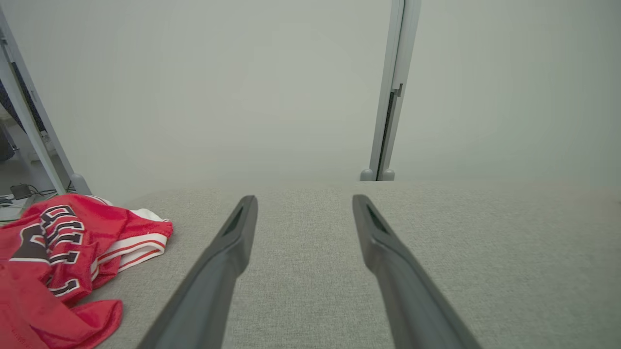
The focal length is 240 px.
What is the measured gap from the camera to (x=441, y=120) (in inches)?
28.04

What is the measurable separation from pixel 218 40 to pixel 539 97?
0.922 meters

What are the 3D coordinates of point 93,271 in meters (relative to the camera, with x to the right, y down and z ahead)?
(-0.227, 0.090, 0.238)

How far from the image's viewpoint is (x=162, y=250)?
28.3 cm

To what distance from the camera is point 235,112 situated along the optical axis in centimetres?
68.2

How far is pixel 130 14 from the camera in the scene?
1.799ft

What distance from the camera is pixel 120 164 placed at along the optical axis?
29.23 inches

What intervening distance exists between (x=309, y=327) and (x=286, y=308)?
0.028 meters

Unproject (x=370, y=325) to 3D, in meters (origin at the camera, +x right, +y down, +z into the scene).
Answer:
(0.053, 0.125, 0.209)

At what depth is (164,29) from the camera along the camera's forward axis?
0.571m

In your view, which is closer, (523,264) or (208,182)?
(523,264)

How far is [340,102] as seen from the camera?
0.679m

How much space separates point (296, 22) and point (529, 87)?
685 mm

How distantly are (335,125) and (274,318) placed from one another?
23.27 inches

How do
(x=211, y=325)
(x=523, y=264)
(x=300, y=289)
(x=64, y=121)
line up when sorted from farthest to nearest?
(x=64, y=121), (x=523, y=264), (x=300, y=289), (x=211, y=325)

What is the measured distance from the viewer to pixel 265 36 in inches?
23.30

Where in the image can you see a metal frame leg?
[29, 125]

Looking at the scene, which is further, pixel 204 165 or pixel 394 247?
pixel 204 165
